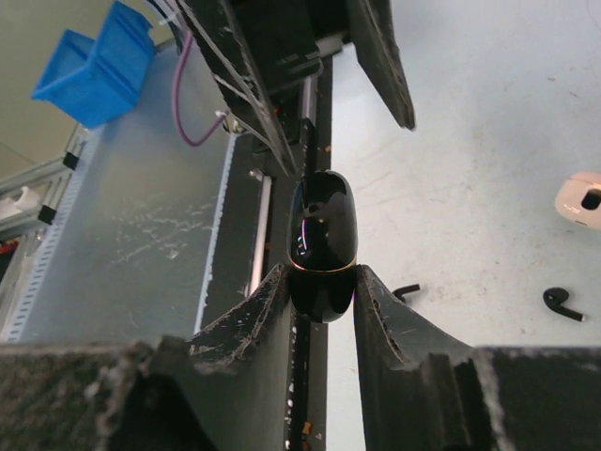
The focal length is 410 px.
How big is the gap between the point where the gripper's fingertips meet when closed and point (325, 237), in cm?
2.9

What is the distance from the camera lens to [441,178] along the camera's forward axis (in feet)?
1.316

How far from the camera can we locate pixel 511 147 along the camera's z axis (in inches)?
14.94

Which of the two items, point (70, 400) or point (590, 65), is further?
point (590, 65)

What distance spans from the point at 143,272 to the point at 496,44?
0.520m

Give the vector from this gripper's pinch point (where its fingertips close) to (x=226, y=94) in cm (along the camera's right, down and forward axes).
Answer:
(-4.9, -9.1, 7.9)

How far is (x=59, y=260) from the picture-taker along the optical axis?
66.3 cm

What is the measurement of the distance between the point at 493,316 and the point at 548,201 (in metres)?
0.114

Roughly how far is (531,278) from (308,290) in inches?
10.46

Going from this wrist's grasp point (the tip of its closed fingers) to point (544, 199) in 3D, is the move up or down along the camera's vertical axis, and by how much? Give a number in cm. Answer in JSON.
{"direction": "up", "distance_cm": 4.1}

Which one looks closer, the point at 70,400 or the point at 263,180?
the point at 70,400

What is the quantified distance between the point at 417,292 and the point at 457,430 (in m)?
0.331

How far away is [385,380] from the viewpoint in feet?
0.215

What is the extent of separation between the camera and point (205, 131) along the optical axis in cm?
64.5

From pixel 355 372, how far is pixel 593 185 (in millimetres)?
247

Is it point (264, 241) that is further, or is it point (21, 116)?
point (21, 116)

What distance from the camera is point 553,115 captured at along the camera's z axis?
1.227 feet

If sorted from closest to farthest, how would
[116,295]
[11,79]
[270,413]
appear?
[270,413] → [116,295] → [11,79]

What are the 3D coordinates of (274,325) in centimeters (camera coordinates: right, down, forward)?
(-0.6, 2.4, 9.6)

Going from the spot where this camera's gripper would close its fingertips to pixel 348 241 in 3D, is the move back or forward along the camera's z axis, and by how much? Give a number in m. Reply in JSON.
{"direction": "back", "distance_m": 0.022}

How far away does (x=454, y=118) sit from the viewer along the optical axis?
1.408 ft

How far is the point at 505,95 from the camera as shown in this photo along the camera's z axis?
1.348 ft

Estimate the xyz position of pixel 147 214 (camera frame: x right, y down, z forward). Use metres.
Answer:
(-0.223, -0.016, 0.607)

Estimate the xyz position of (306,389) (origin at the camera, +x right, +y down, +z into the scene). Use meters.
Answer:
(0.006, 0.150, 0.369)

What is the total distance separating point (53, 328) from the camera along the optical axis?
58.3 centimetres

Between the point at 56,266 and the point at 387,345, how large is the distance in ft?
2.322

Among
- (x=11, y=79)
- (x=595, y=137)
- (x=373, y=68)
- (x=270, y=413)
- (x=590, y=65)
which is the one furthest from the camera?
(x=11, y=79)
